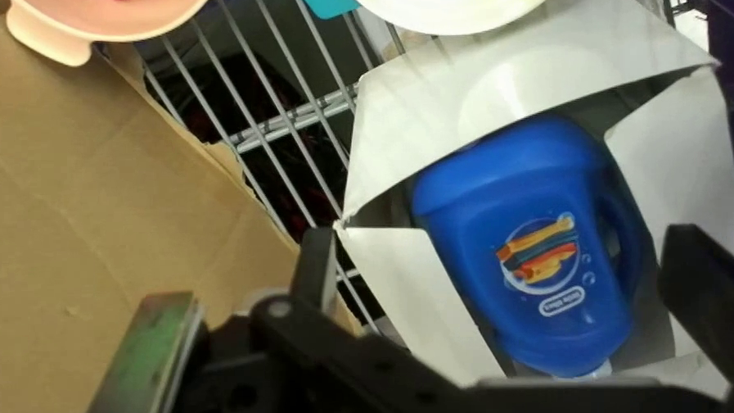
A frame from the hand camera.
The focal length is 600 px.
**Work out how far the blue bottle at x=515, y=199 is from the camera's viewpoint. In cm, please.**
21.3 centimetres

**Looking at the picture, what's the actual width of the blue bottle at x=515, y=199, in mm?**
69 millimetres

